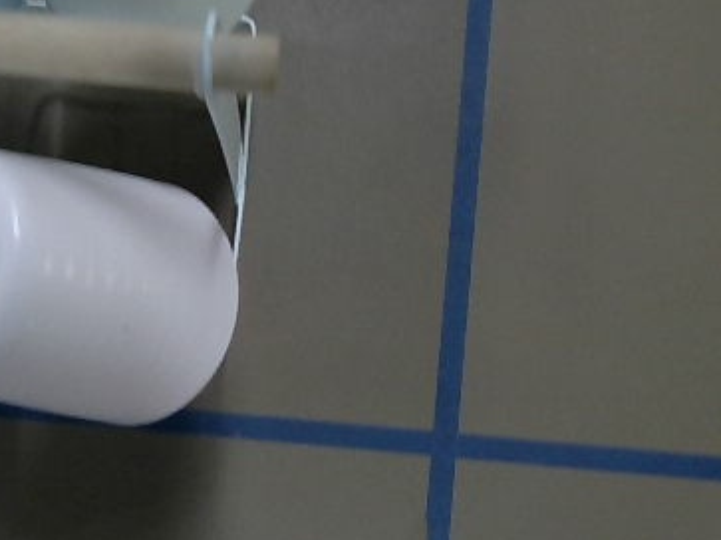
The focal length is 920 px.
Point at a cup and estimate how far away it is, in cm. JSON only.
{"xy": [46, 284], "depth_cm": 21.1}
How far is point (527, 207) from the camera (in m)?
0.370
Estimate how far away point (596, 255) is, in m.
0.368
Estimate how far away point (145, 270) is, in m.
0.234
